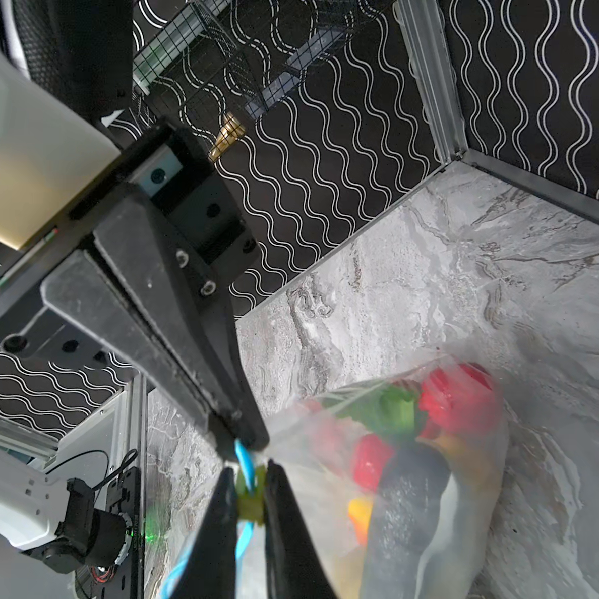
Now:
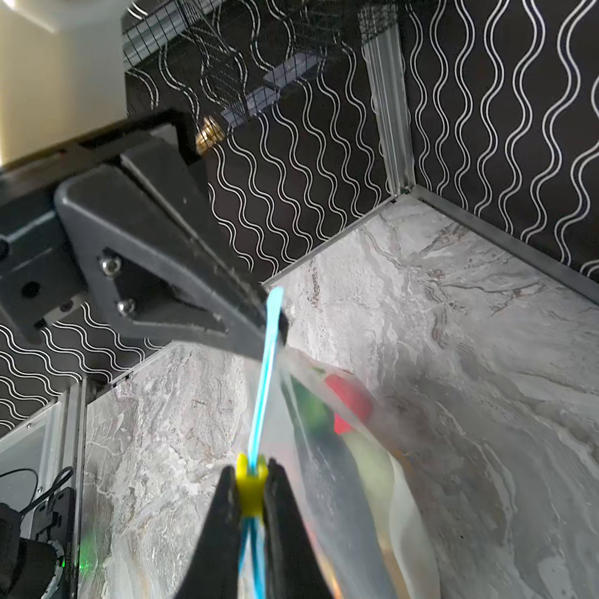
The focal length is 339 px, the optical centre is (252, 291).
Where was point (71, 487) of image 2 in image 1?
[136, 467]
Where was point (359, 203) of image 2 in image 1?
[405, 177]
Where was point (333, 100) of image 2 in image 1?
[365, 72]
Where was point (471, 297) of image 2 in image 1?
[531, 270]
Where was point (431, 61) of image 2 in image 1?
[473, 9]
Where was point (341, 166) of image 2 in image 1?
[380, 141]
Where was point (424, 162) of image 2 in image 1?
[475, 123]
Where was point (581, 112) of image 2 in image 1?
out of view
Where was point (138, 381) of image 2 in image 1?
hidden
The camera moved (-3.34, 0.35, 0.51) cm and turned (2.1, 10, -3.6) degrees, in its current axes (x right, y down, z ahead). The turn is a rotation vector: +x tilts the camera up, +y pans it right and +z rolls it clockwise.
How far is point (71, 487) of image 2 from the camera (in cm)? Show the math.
In image 1: (136, 467)
Lens distortion: small, but non-square pixels can throw off triangulation
Depth ≈ 52.7 cm
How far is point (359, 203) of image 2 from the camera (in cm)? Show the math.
In image 1: (405, 177)
Lens distortion: small, but non-square pixels can throw off triangulation
Depth ≈ 67.8 cm
